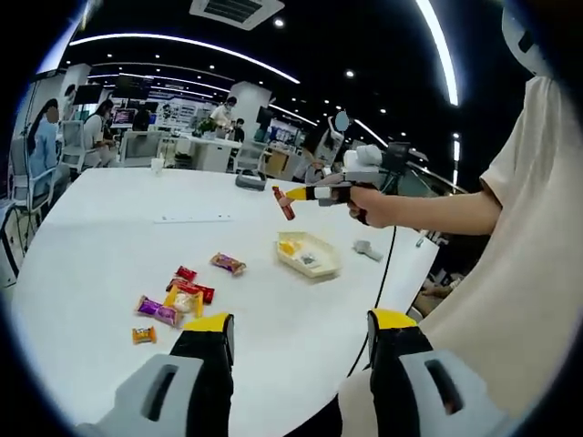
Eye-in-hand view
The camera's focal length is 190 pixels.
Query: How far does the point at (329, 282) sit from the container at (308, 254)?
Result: 4.8 inches
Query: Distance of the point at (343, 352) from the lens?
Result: 11.9 inches
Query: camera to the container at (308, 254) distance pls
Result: 23.1 inches
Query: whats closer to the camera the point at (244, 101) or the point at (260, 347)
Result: the point at (260, 347)
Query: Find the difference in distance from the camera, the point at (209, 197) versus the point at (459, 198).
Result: 18.7 inches
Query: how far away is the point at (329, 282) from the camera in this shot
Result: 19.7 inches
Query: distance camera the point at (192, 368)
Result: 2.0 inches
